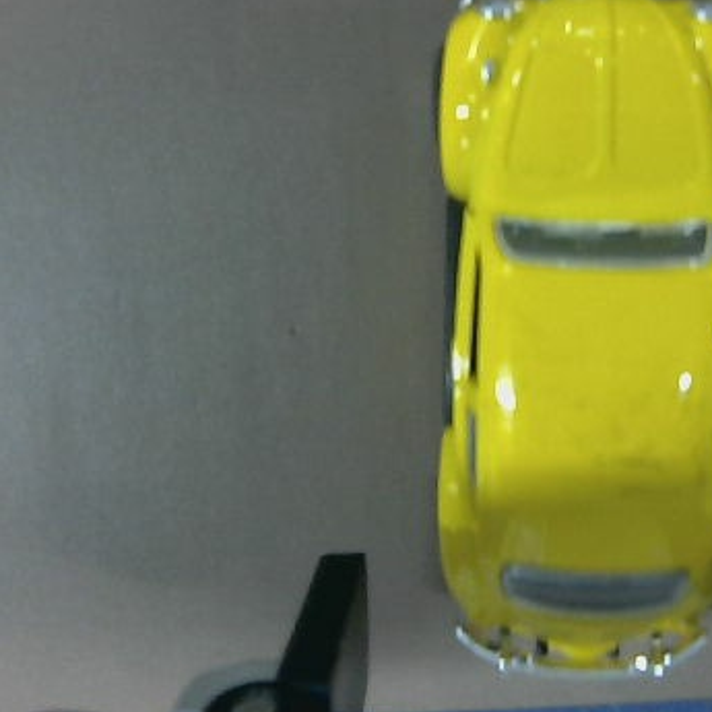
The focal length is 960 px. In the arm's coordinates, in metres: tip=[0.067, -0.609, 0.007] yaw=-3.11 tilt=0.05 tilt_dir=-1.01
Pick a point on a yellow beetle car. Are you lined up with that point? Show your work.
Yellow beetle car: pixel (601, 85)
Spot straight below the gripper: (554, 602)
Error right in the picture ≈ 0.008 m
Error up in the picture ≈ 0.084 m
Picture right, in the arm's axes = (cos(yaw), sin(yaw)) = (cos(-3.11), sin(-3.11)) = (-1.000, -0.032)
Picture up, in the arm's axes = (-sin(yaw), cos(yaw)) = (0.032, -1.000)
Move = error right × picture right + error up × picture up = 0.008 × (-1.000, -0.032) + 0.084 × (0.032, -1.000) = (-0.005, -0.084) m
Target = tip + move = (0.067, -0.609) + (-0.005, -0.084) = (0.062, -0.693) m
Distance to move = √((-0.005)² + (-0.084)²) = 0.084 m
Lined up (within 0.02 m)? 0.084 ≥ 0.02, so no
